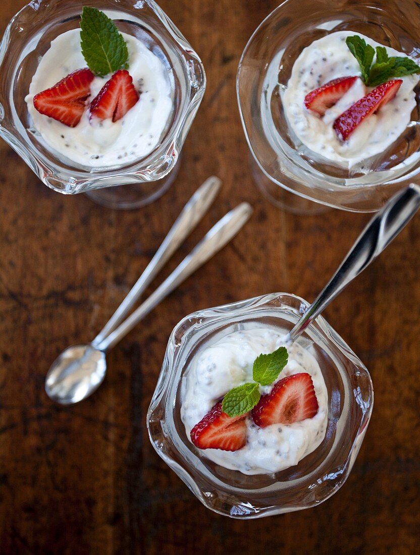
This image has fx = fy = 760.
- the glass dessert bowl near (291,478) grasp width (cm): 10.9
- length estimate for the mint sprig near (252,389) (cm): 4.0
- est. length of the sliced strawberry near (365,107) (cm): 4.2
